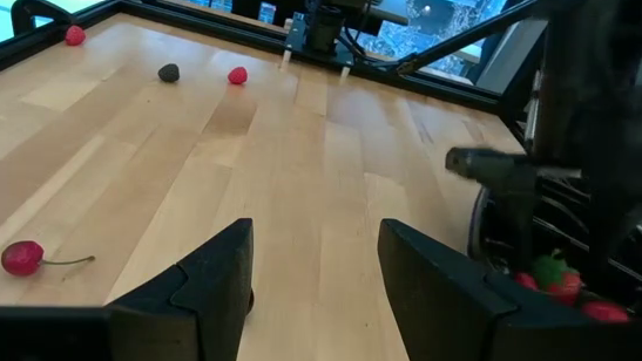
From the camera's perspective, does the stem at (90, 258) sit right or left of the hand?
left
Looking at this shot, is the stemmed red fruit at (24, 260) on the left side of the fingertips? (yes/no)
yes
